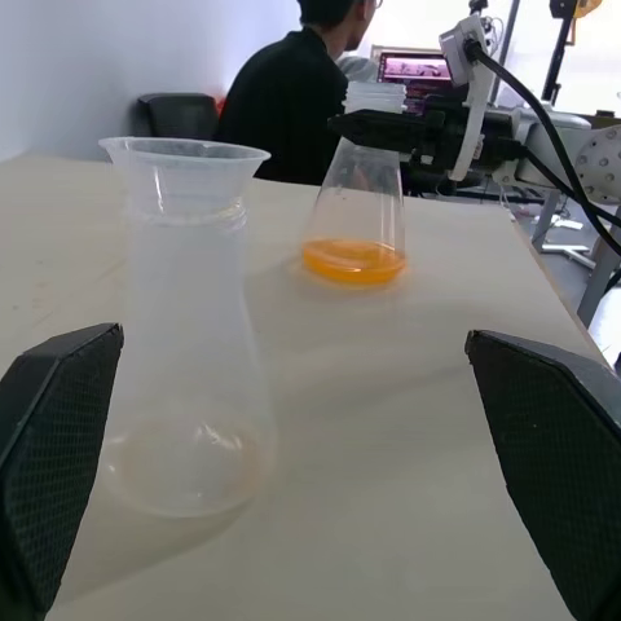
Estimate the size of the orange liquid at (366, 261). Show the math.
Real size ≈ 8.9 cm
Edge pixels: (304, 261), (405, 261)
Size in pixels = 405 - 304 = 101 px
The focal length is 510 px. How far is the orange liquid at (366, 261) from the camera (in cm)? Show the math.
Depth = focal length × real size / size in pixels = 510 × 8.9 / 101 = 44.9 cm
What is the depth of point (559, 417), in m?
0.071
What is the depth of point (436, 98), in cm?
35.3
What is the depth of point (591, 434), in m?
0.065
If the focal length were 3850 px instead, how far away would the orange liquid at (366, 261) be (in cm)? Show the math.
Depth = focal length × real size / size in pixels = 3850 × 8.9 / 101 = 339.3 cm
